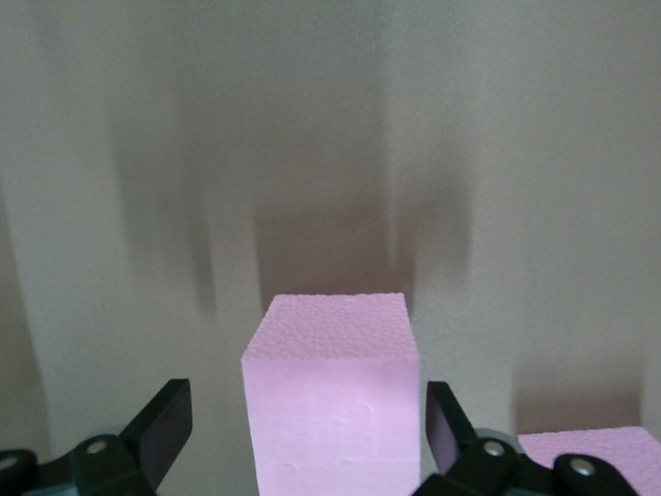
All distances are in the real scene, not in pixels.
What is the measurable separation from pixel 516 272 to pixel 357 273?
0.072 m

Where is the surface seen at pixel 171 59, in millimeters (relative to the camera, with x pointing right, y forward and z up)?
(-68, 168, 82)

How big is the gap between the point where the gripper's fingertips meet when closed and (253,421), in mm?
33

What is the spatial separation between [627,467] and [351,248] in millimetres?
156

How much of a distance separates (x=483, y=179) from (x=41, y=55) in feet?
0.649

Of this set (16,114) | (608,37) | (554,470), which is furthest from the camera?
(16,114)

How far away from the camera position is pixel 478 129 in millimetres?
167

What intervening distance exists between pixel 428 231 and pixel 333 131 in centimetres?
6.0

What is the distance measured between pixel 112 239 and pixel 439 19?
174 mm

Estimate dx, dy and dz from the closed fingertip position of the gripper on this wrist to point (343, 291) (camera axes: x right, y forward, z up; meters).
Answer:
(0.015, 0.024, 0.044)

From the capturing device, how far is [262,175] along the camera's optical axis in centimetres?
17.8

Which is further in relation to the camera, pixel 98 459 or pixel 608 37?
pixel 608 37

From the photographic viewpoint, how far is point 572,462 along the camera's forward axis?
0.097m

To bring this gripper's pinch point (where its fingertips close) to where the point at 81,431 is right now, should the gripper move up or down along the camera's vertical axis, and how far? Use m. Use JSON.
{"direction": "down", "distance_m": 0.036}

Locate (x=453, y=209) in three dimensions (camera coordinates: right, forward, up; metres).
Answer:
(0.053, 0.175, 0.019)

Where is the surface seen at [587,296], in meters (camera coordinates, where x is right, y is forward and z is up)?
(0.115, 0.181, -0.020)

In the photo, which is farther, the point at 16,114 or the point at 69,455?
the point at 16,114

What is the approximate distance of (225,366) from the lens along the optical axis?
202 millimetres

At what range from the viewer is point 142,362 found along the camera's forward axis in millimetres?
205

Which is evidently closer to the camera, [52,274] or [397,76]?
[397,76]

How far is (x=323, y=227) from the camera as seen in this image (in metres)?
0.181

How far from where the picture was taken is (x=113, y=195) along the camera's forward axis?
185 millimetres

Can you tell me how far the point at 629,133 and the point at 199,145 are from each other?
18.1 cm

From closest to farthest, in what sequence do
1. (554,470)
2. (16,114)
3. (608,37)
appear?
1. (554,470)
2. (608,37)
3. (16,114)

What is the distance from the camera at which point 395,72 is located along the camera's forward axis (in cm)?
16.3

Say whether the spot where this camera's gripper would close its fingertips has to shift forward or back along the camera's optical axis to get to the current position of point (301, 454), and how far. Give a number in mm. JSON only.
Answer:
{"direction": "back", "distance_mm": 25}

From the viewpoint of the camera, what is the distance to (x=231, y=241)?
186 mm
